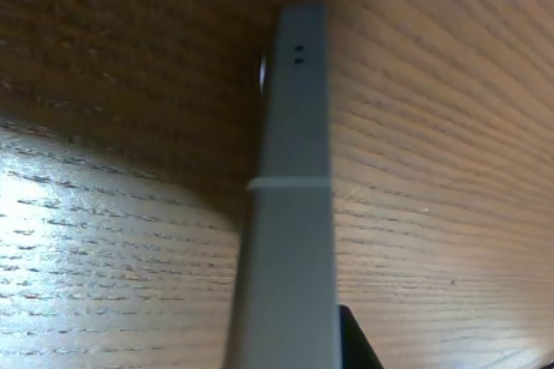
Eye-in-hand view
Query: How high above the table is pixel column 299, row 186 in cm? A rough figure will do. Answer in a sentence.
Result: Its height is 3 centimeters.
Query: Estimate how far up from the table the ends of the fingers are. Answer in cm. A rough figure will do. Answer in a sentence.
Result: The tips are 2 centimeters up.
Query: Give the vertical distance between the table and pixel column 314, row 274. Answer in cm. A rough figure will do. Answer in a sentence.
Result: Its height is 4 centimeters.
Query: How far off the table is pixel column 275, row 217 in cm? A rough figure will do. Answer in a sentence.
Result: Its height is 3 centimeters.
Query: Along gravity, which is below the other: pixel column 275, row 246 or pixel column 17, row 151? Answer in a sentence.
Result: Pixel column 17, row 151 is lower.
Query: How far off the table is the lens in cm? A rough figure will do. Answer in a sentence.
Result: The camera is at 7 centimeters.
